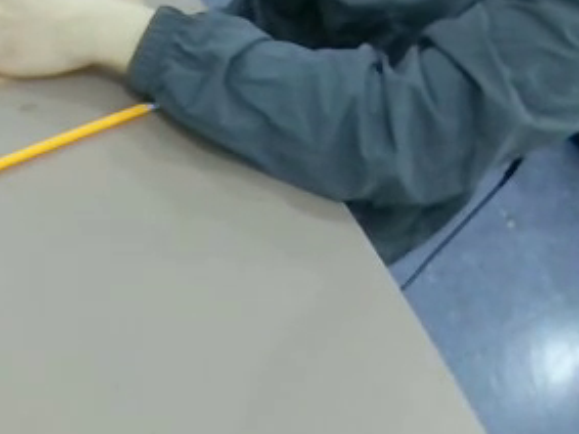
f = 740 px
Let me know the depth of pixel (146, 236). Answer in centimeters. 51.1
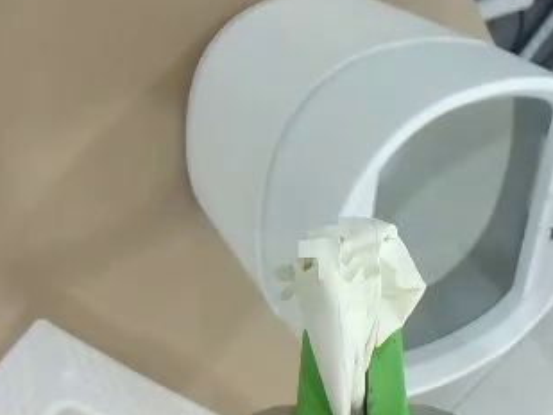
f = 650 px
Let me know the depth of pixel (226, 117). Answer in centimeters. 25.9
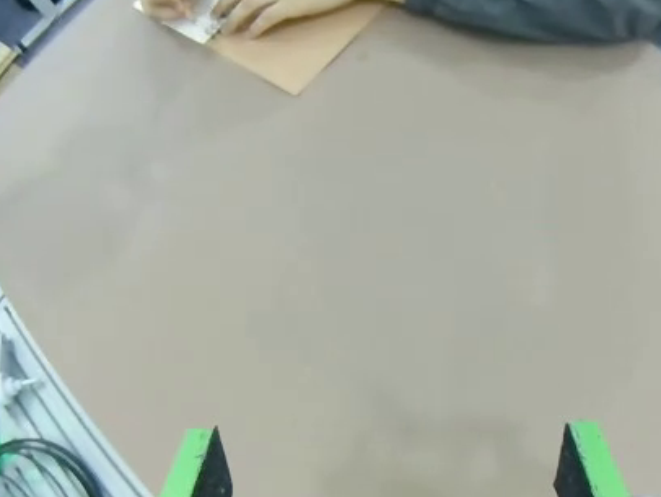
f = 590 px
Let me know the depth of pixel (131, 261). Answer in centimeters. 51.8
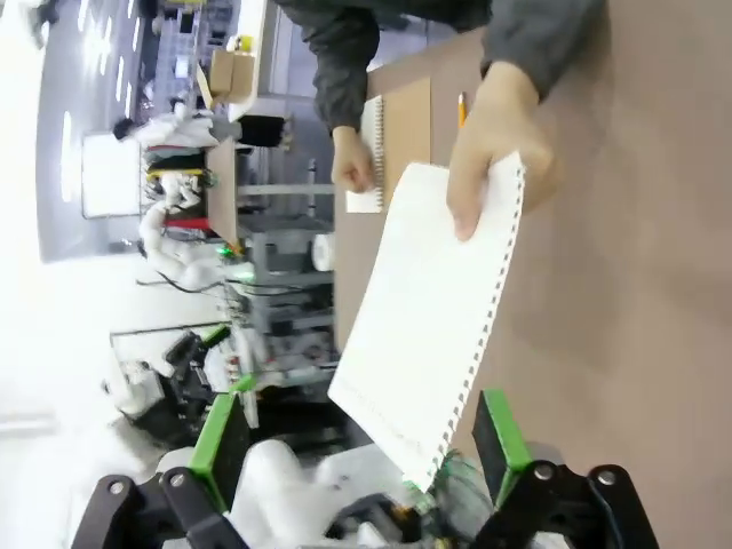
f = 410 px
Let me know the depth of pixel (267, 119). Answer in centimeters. 333.3
